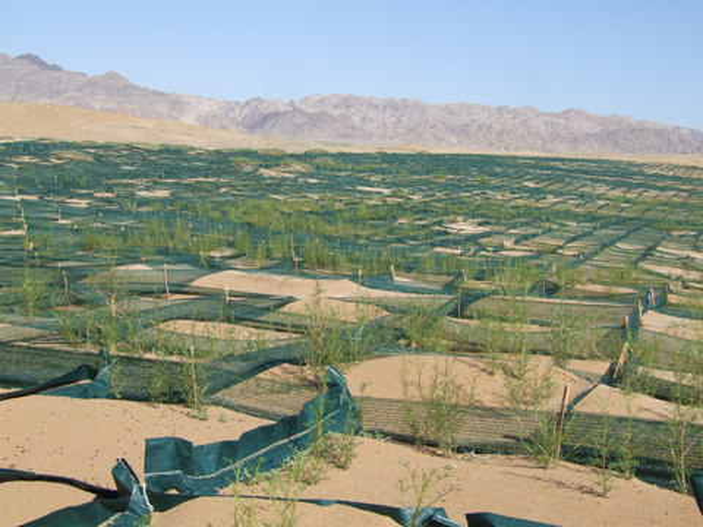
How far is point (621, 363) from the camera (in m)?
4.939
